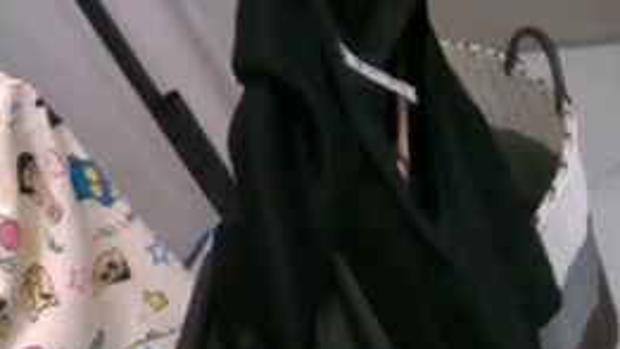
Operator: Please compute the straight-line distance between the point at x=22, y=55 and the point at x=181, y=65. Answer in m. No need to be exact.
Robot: 0.40 metres
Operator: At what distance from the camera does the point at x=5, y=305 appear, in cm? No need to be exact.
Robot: 59 centimetres
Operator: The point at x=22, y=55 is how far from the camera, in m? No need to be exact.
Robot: 1.42 metres
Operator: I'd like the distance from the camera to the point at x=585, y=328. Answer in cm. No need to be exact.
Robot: 115 centimetres
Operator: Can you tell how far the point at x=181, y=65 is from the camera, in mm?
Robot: 1736 millimetres
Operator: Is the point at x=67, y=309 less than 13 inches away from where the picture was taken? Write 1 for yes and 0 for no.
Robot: 0
